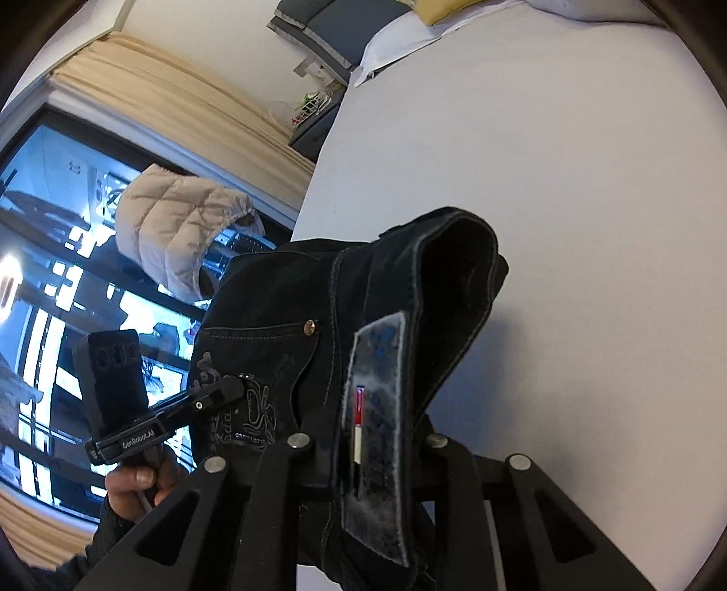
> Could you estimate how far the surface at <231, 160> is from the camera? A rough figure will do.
Estimated at 124 centimeters.
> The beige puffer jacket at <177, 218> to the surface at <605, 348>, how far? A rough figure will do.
It's about 121 centimeters.
